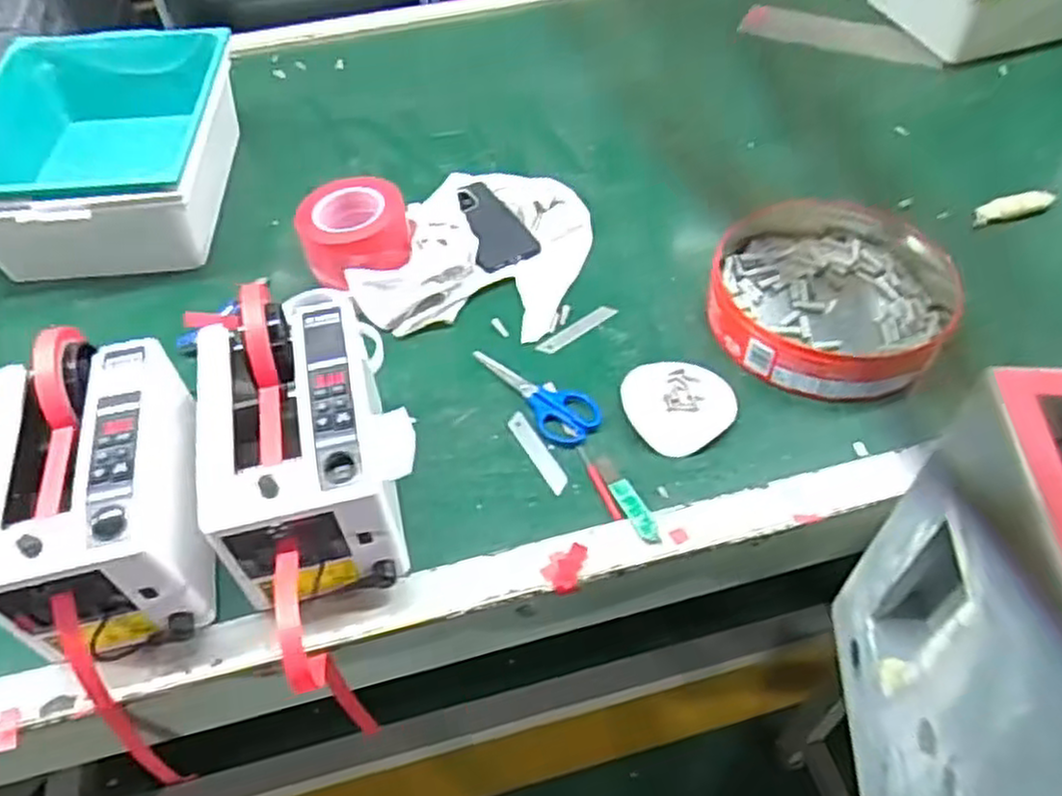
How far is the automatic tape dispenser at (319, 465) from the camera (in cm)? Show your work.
Edges: (259, 280), (259, 610)
True span across the line of sight ≈ 29.0 cm
Apparent span = 610 - 280 = 330 px
Focal length ≈ 770 px
Distance from the camera = focal length × true span / apparent span = 770 × 29.0 / 330 = 67.7 cm
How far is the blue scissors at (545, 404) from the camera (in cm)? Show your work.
Edges: (474, 357), (600, 409)
True span across the line of sight ≈ 14.1 cm
Apparent span = √((600 - 474)² + (409 - 357)²) = 136 px
Distance from the camera = focal length × true span / apparent span = 770 × 14.1 / 136 = 79.8 cm
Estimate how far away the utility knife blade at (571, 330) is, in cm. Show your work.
Edges: (541, 352), (614, 308)
True span across the line of sight ≈ 9.5 cm
Apparent span = √((614 - 541)² + (352 - 308)²) = 85 px
Distance from the camera = focal length × true span / apparent span = 770 × 9.5 / 85 = 86.1 cm
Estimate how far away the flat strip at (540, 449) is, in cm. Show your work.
Edges: (512, 415), (563, 489)
True span across the line of sight ≈ 8.9 cm
Apparent span = √((563 - 512)² + (489 - 415)²) = 90 px
Distance from the camera = focal length × true span / apparent span = 770 × 8.9 / 90 = 76.1 cm
